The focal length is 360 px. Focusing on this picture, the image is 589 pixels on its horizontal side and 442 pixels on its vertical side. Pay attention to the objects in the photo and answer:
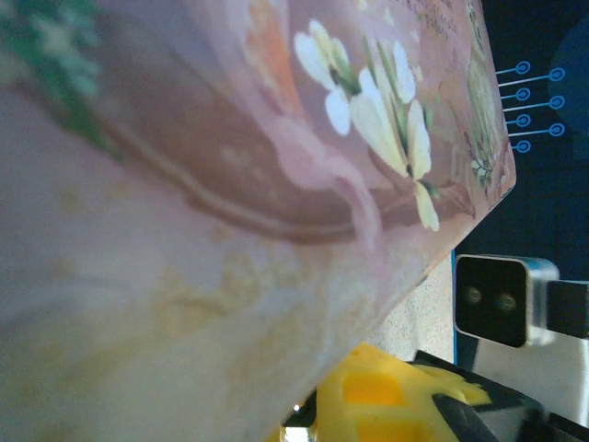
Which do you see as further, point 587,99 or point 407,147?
point 587,99

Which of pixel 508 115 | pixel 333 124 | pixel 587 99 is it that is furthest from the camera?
pixel 508 115

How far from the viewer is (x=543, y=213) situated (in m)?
0.51

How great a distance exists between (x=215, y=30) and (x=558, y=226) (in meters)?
0.60

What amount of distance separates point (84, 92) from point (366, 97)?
0.160ft

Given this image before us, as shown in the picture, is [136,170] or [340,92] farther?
[340,92]

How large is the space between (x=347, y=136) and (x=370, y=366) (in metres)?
0.04

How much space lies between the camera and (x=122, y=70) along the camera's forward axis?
0.130 ft

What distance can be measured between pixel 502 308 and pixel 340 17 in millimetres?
161

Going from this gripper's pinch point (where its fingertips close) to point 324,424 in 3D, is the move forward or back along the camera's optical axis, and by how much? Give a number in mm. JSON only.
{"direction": "back", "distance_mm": 39}

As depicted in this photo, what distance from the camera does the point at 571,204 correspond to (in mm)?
489

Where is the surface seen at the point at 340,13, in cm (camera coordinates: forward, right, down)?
(6.4, 0.8, -3.7)

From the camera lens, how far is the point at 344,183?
6.2cm

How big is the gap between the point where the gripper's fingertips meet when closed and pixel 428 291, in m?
0.38

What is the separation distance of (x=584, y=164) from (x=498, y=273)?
43.1 cm

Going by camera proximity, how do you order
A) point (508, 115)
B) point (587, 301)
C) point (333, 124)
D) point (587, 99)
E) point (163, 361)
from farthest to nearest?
1. point (508, 115)
2. point (587, 99)
3. point (587, 301)
4. point (333, 124)
5. point (163, 361)

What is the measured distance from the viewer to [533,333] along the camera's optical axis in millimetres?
160

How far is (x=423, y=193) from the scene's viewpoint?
82 millimetres

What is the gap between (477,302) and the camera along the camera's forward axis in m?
0.18

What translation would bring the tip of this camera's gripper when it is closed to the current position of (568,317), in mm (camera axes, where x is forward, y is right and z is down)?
(65, 121, 9)

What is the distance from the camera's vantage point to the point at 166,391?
3.9 cm

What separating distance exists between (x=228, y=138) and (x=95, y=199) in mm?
18

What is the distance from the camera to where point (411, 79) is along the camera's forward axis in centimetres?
8.2

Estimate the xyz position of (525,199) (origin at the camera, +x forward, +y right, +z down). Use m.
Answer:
(0.520, 0.338, -0.031)

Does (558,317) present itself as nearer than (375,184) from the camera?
No

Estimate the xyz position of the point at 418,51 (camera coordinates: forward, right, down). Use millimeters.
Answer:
(86, 30, -41)

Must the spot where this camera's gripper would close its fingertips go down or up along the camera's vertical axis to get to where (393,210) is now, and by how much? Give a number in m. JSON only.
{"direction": "up", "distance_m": 0.036}
